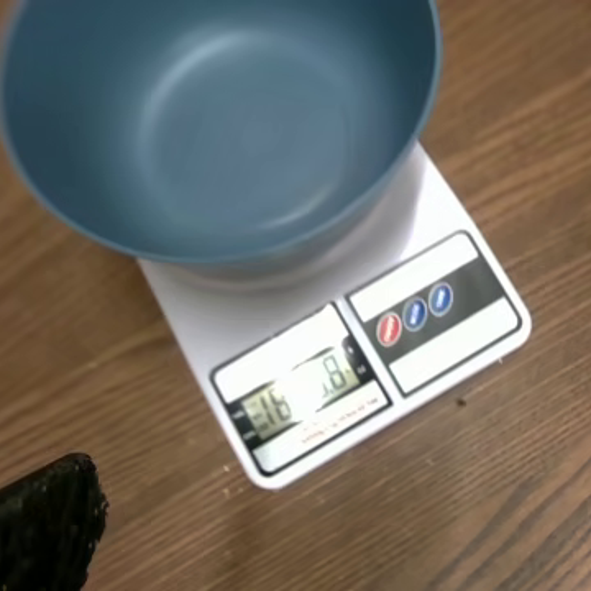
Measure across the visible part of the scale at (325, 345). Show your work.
Actual size: about 15.3 cm
Opposite edges: (197, 381), (480, 234)
Size in pixels = sqrt((480 - 197)^2 + (381 - 234)^2) = 319 px
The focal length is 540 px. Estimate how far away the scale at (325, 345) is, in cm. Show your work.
Depth = focal length * actual size / size in pixels = 540 * 15.3 / 319 = 25.9 cm
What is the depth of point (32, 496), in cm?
7.7
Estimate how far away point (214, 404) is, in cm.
24.8
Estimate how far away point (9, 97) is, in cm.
19.9
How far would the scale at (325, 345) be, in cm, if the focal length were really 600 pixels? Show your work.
Depth = focal length * actual size / size in pixels = 600 * 15.3 / 319 = 28.8 cm
